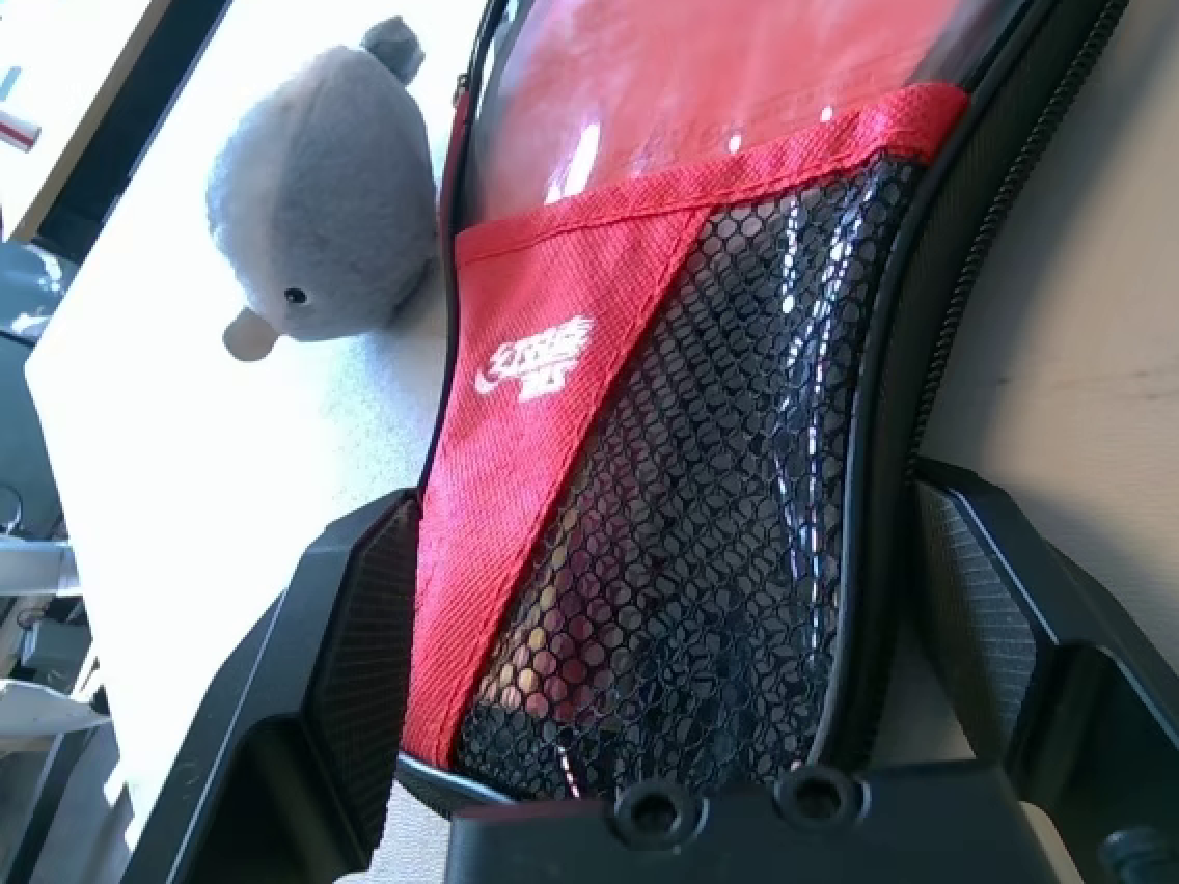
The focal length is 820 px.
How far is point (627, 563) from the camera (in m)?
0.136
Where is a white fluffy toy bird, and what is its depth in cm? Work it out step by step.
Location: (324, 194)
Edges: (306, 61), (335, 338)
Size in pixels = √((335 - 306)² + (338 - 61)²) = 279 px
True size ≈ 7.4 cm
Depth = focal length × true size / size in pixels = 820 × 7.4 / 279 = 21.7 cm
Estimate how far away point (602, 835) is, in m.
0.060
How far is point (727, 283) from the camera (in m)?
0.146
